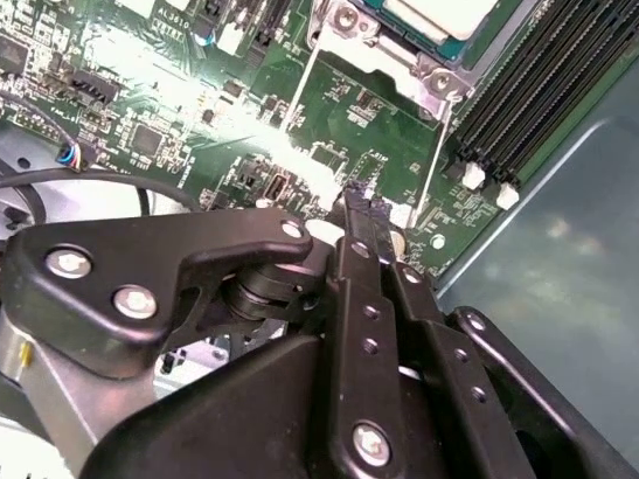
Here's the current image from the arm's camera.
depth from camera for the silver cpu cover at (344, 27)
Approximately 7.0 in
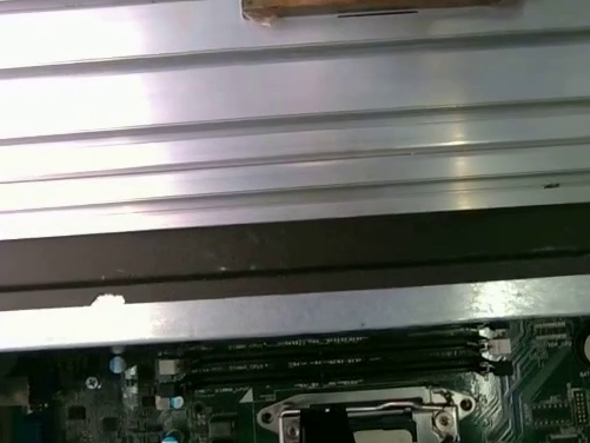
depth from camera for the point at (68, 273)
Approximately 3.0 in
